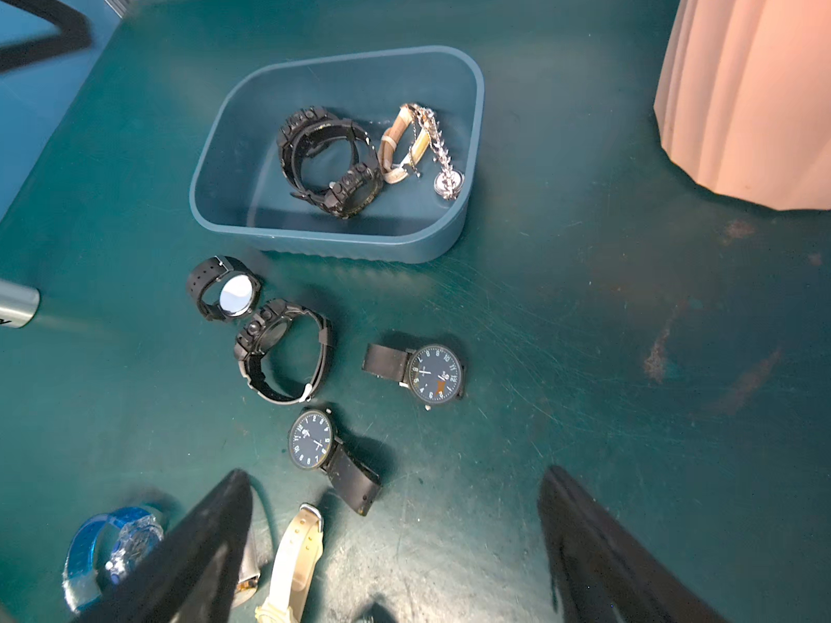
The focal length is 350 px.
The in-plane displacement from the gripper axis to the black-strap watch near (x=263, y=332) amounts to 9 cm to the left and 5 cm down.
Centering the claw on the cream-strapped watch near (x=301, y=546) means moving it 6 cm to the left and 15 cm down.
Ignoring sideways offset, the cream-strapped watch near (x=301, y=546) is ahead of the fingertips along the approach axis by 7 cm.
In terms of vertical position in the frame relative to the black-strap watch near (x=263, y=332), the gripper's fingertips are further down.
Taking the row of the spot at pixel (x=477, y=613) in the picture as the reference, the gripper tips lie above it.
